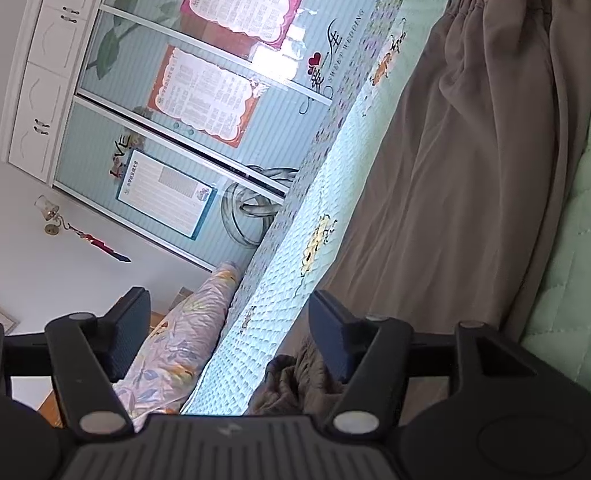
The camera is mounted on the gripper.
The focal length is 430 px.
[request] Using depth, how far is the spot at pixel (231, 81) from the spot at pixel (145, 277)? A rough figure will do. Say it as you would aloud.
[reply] one hundred thirty-four centimetres
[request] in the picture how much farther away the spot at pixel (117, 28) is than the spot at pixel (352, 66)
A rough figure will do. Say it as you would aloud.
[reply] ninety-six centimetres
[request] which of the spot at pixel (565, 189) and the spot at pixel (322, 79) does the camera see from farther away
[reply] the spot at pixel (322, 79)
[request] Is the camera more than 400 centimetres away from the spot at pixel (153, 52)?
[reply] no
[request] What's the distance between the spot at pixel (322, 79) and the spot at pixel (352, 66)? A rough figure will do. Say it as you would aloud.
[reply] one hundred seven centimetres
